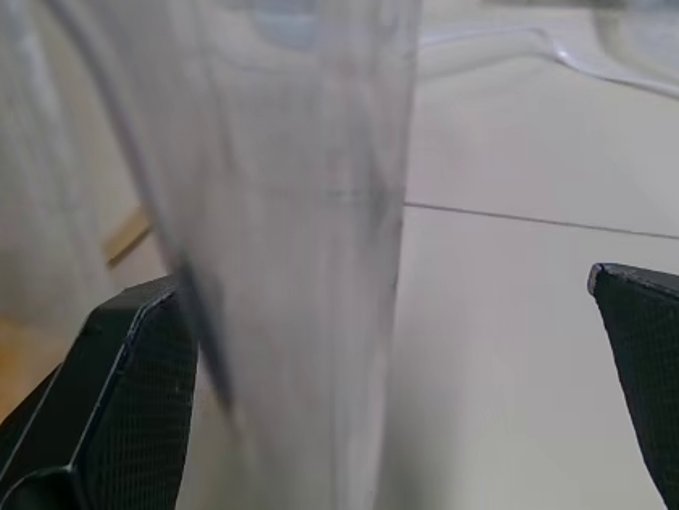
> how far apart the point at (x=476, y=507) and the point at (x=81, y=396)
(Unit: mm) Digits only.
130
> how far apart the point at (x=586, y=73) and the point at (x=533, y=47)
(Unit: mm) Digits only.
39
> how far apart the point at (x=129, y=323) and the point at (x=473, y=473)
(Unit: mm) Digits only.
127
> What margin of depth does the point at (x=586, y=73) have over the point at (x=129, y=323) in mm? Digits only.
290
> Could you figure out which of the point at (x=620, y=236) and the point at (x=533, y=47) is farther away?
point at (x=533, y=47)
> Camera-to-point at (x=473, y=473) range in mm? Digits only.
173
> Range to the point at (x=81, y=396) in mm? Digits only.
63
